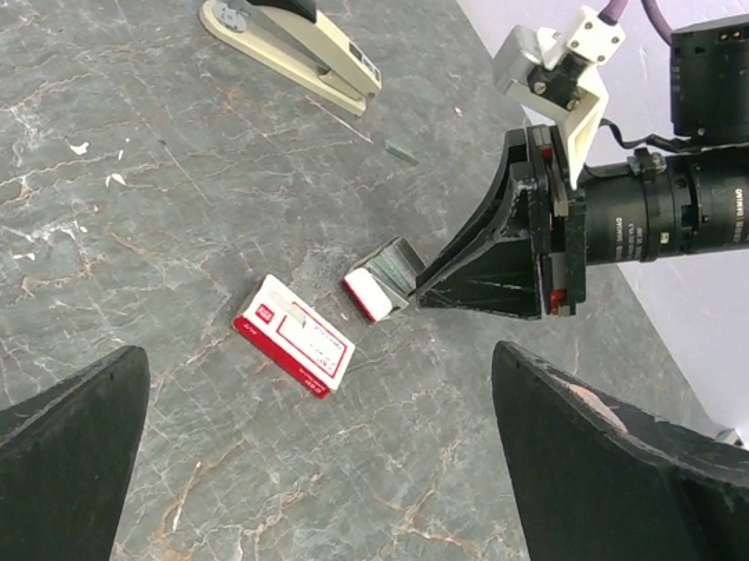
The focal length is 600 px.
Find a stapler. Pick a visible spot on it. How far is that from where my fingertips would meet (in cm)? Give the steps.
Where the fingertips would meet: at (318, 360), depth ≈ 14.9 cm
Stapler: at (270, 21), depth ≈ 47.6 cm
Ahead = object depth − fingertip depth = 47.6 − 14.9 = 32.7 cm
Right of the fingertips ≈ -4.3 cm
Down from the fingertips ≈ -22.9 cm
Distance = √(ahead² + right² + down²) = √(32.7² + (-4.3)² + (-22.9)²) = 40.2 cm
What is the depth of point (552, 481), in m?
0.111
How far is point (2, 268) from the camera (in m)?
0.267
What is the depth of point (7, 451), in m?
0.083
